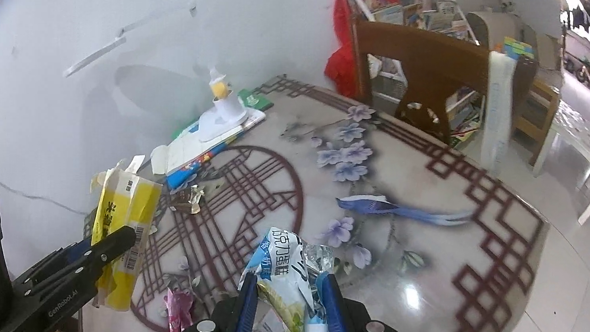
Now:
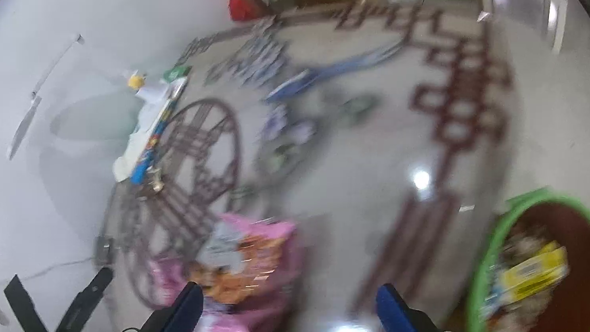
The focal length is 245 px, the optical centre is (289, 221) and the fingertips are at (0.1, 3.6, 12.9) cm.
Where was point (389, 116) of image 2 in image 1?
[434, 282]
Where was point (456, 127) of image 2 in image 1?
[475, 313]
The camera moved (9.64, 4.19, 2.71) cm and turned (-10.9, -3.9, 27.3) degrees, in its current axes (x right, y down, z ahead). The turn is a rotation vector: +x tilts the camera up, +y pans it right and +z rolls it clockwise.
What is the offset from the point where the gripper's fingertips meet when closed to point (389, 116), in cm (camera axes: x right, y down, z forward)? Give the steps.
Match in image 1: (434, 282)
Lens distortion: too large to triangulate
Depth by eye: about 21.6 cm
Right of the camera: about 10.1 cm
Down from the camera: about -10.7 cm
Offset = (right, down, depth) - fingertips = (10.1, -10.7, 21.6) - (0.1, 3.6, 12.9) = (10.0, -14.3, 8.7) cm
Between the fingers? no
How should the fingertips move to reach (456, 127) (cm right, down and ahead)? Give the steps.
Match in image 1: (475, 313)
Lens distortion: too large to triangulate
Depth by eye: about 17.6 cm
Right of the camera: about 15.6 cm
Down from the camera: about -8.8 cm
Offset = (right, down, depth) - fingertips = (15.6, -8.8, 17.6) - (0.1, 3.6, 12.9) = (15.5, -12.4, 4.7) cm
Between the fingers? no
